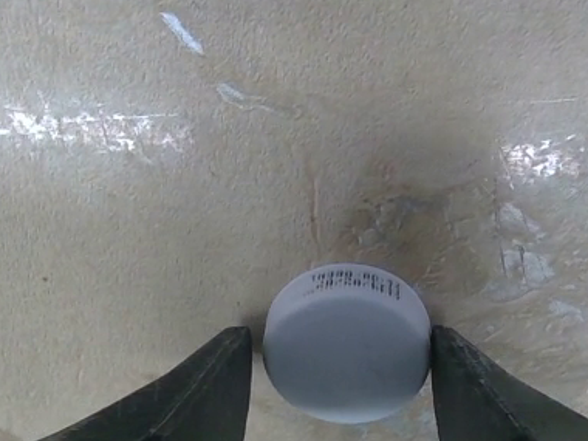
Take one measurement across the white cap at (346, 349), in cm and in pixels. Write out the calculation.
Real size: about 3.9 cm
Opposite edges: (346, 263), (346, 423)
Size in the image = 423 - 263 = 160 px
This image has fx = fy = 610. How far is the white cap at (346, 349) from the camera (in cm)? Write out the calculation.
Depth = focal length * real size / size in the image = 610 * 3.9 / 160 = 14.9 cm
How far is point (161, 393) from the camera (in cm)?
10.0
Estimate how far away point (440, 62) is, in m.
0.118
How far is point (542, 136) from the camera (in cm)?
12.5
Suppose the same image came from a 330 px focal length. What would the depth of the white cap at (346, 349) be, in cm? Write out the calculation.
Depth = focal length * real size / size in the image = 330 * 3.9 / 160 = 8.0 cm
